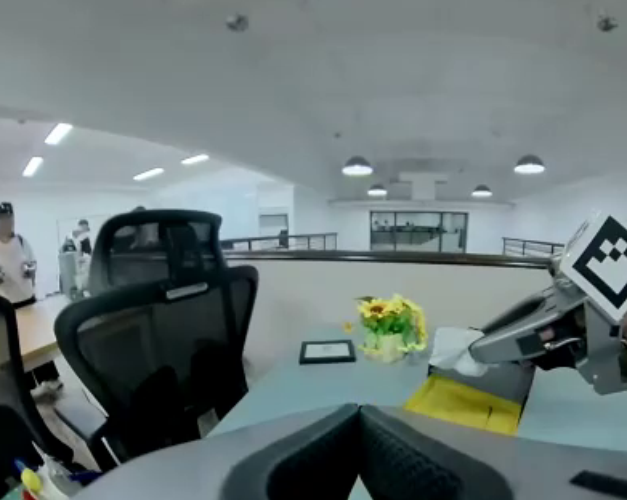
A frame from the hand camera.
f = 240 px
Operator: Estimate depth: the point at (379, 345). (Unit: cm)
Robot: 55.1 cm
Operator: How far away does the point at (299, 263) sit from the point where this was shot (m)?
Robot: 0.902 m
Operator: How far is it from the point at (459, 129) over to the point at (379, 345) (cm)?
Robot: 504.7 cm
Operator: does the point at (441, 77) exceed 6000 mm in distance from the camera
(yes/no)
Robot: no
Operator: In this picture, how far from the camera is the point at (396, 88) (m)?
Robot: 3.400 m
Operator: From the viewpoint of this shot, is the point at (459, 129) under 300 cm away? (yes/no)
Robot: no
